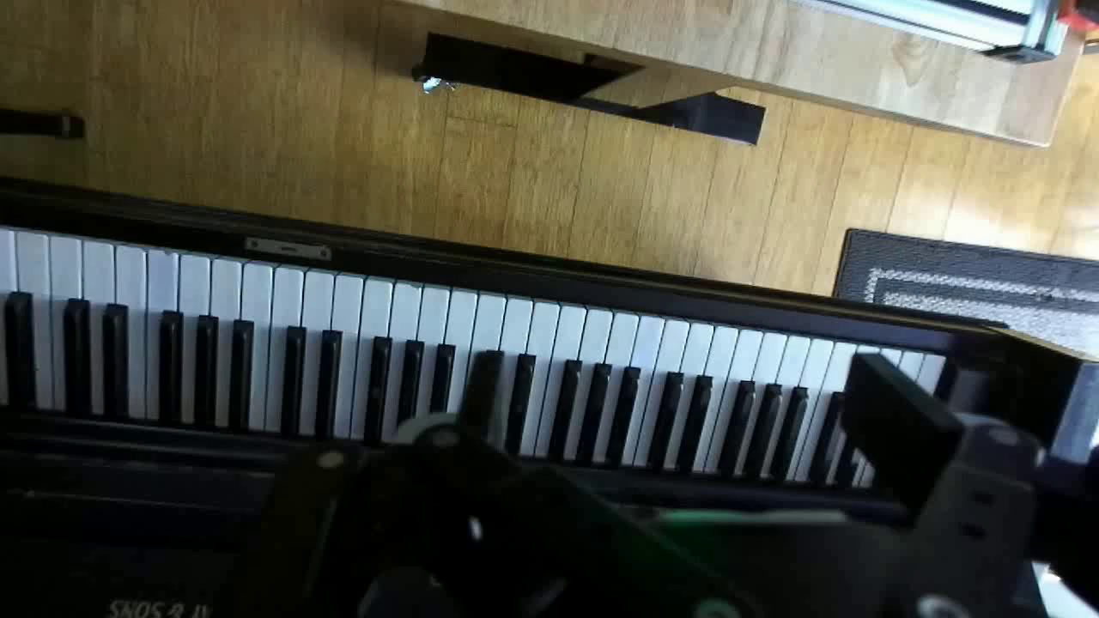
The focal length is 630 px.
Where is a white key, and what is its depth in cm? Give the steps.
Pixel: (318, 280)
Edge pixels: (307, 435), (319, 271)
Apparent span = sqrt((319 - 307)^2 + (435 - 271)^2) = 164 px
Actual span ≈ 14.5 cm
Depth = focal length * actual span / apparent span = 630 * 14.5 / 164 = 55.7 cm
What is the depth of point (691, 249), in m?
1.339
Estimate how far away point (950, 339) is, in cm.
60.8
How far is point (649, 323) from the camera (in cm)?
56.0
